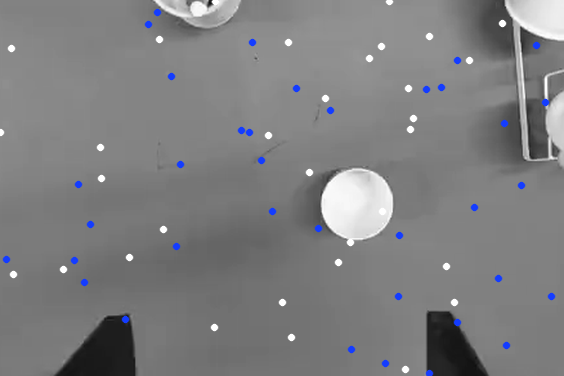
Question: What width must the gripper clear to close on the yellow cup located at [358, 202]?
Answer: 7.7 cm

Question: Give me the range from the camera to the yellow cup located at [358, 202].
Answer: 54.5 cm

